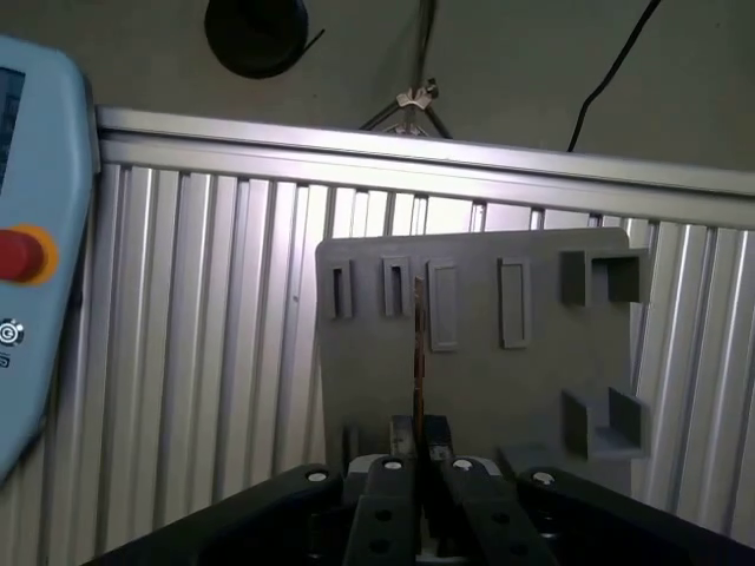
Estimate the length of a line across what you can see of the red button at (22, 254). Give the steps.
Actual size ≈ 2.8 cm
Endpoints: (22, 234), (22, 282)
Size in pixels = 282 - 234 = 48 px
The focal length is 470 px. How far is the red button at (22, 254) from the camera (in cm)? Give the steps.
Distance = focal length × actual size / size in pixels = 470 × 2.8 / 48 = 27.4 cm
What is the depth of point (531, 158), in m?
0.31
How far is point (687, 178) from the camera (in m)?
0.31
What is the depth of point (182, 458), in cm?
32.0
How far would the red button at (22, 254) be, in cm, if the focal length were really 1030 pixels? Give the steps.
Distance = focal length × actual size / size in pixels = 1030 × 2.8 / 48 = 60.1 cm
